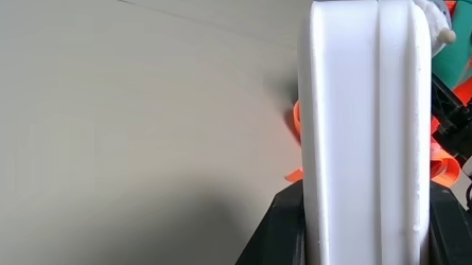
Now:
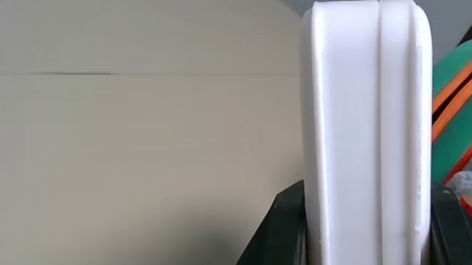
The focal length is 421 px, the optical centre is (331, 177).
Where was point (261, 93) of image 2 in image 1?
[266, 70]
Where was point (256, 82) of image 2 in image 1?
[263, 58]
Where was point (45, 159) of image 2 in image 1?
[40, 83]
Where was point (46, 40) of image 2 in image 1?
out of view
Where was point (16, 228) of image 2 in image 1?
[0, 142]
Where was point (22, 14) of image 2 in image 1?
out of view
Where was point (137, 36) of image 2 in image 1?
out of view
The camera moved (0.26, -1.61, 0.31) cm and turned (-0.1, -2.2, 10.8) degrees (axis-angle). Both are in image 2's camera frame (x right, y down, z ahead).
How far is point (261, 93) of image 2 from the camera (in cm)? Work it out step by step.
Same point in image 1: (266, 70)
Lens distortion: small
With the camera's turn undone = (266, 70) rotated by (0.1, 2.2, -10.8) degrees = (264, 82)
Parallax in y = 82 - 93 = -11 px
Pixels from centre = 82 - 177 = -95 px
Depth = (focal length · move down - pixels from centre · move ahead) / parallax = (421 · (-1.61) - (-95) · 0.31) / (-11) = (-677.81 - (-29.45)) / (-11) = -648.36 / (-11) = 58.9 cm
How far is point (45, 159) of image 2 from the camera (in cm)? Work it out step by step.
Same point in image 1: (40, 83)
Lens distortion: small
With the camera's turn undone = (40, 83) rotated by (0.1, 2.2, -10.8) degrees = (51, 138)
Parallax in y = 138 - 159 = -21 px
Pixels from centre = 138 - 177 = -39 px
Depth = (focal length · move down - pixels from centre · move ahead) / parallax = (421 · (-1.61) - (-39) · 0.31) / (-21) = (-677.81 - (-12.09)) / (-21) = -665.72 / (-21) = 31.7 cm
